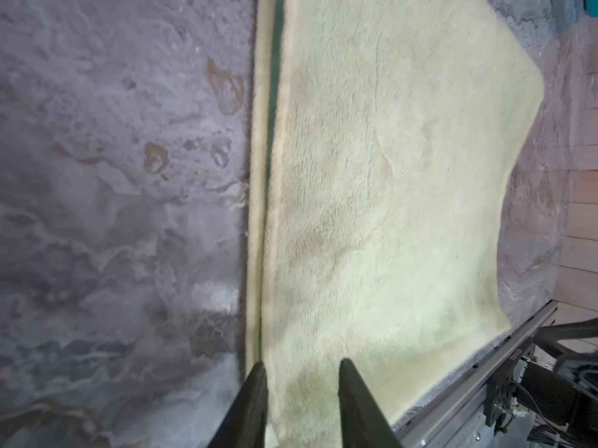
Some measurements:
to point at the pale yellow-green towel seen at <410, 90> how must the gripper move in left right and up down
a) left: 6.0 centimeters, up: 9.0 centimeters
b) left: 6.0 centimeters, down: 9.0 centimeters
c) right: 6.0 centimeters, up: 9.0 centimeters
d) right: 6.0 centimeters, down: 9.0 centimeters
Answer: c)
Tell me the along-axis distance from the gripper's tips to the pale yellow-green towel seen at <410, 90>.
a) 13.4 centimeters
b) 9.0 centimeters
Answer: b)
